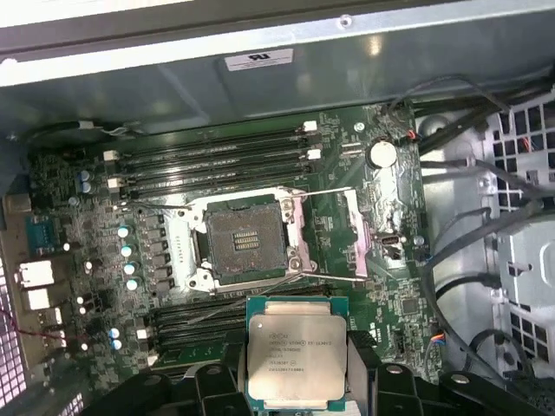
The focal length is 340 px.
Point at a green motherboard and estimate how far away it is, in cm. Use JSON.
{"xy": [105, 217], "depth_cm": 27.0}
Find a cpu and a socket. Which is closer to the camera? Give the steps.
Cpu: at (296, 352), depth: about 14.6 cm
Socket: at (246, 236), depth: about 27.0 cm
Compare the depths: 14.6 < 27.0
Closer: cpu
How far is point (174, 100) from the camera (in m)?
0.198
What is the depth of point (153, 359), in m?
0.257
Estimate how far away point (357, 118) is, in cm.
26.8
